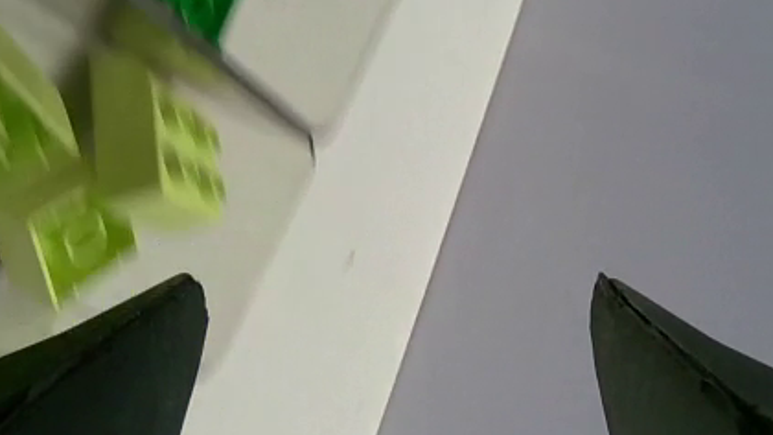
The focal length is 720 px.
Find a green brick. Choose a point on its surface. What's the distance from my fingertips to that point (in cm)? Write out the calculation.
Where the fingertips would meet: at (395, 292), depth ≈ 14.9 cm
Green brick: at (157, 150), depth ≈ 19.2 cm
Forward = object depth - fingertip depth = 19.2 - 14.9 = 4.3 cm
Right of the fingertips ≈ -6.5 cm
Down from the fingertips ≈ -3.3 cm
Straight-line distance = sqrt(forward^2 + right^2 + down^2) = sqrt(4.3^2 + (-6.5)^2 + (-3.3)^2) = 8.5 cm
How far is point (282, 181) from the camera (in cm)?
33.2
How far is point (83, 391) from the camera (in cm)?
9.8
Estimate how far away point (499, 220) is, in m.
0.576
